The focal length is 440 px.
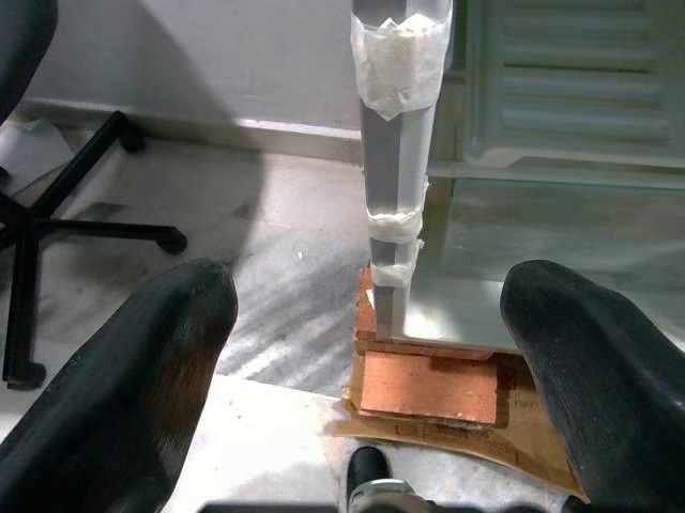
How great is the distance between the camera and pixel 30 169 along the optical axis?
0.95 metres

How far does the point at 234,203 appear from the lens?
88.7 centimetres

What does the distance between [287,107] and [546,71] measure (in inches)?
21.74

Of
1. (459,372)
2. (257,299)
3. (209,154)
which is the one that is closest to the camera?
(459,372)

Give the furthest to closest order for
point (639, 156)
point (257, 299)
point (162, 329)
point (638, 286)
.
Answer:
point (257, 299) → point (638, 286) → point (639, 156) → point (162, 329)

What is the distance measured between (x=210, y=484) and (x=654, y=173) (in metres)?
0.71

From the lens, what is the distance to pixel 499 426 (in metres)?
0.66

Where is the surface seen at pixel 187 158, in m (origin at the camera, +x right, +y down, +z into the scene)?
(-0.341, -0.215, 0.938)

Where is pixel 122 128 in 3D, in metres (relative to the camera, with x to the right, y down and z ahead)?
(-0.473, -0.275, 0.917)

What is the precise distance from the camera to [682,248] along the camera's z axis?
0.42m

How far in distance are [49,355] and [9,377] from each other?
7.2 centimetres

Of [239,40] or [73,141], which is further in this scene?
[73,141]

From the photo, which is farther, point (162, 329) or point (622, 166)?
point (622, 166)

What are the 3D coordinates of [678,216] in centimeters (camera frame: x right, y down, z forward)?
(28.5, -3.5, 36.5)

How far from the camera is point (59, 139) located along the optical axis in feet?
3.21

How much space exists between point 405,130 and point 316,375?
0.61 m

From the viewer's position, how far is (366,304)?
596mm

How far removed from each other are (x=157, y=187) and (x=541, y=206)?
78.8cm

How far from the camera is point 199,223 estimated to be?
2.869 feet

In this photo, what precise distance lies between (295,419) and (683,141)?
0.62 meters

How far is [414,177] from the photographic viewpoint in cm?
22.9

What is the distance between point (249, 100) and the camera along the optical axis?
817 millimetres

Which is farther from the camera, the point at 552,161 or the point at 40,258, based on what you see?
the point at 40,258
